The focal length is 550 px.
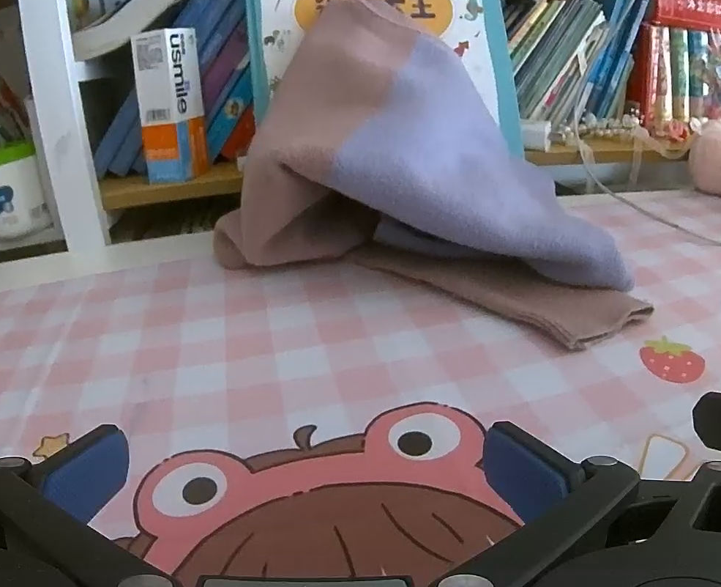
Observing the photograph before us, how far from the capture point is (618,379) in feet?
0.79

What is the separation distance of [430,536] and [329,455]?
0.186ft

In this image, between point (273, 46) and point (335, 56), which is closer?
point (335, 56)

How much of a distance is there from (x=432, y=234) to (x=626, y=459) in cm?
19.0

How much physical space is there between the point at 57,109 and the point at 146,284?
7.61 inches

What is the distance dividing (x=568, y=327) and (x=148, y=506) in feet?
0.71

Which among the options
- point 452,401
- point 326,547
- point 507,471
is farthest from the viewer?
point 452,401

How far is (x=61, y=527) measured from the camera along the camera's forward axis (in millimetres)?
66

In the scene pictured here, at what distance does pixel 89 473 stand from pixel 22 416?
0.18 meters

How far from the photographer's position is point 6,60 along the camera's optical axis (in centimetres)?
61.2

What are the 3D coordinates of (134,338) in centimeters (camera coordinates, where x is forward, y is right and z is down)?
(30.5, -13.3, 2.7)

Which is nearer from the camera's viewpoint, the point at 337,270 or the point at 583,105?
the point at 337,270

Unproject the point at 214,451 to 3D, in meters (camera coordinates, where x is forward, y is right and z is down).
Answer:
(0.214, -0.060, 0.065)

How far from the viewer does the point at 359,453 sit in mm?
211

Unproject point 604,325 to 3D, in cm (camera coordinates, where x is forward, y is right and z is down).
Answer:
(27.4, 13.1, 1.7)

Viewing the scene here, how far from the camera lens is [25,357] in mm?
286

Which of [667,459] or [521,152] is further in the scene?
[521,152]

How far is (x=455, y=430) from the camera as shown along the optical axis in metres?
0.22

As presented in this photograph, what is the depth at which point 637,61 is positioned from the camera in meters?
0.56

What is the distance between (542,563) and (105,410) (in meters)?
0.23

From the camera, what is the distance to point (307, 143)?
0.30 m

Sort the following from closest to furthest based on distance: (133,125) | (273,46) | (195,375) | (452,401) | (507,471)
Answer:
(507,471) < (452,401) < (195,375) < (273,46) < (133,125)

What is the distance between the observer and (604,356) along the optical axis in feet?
0.85
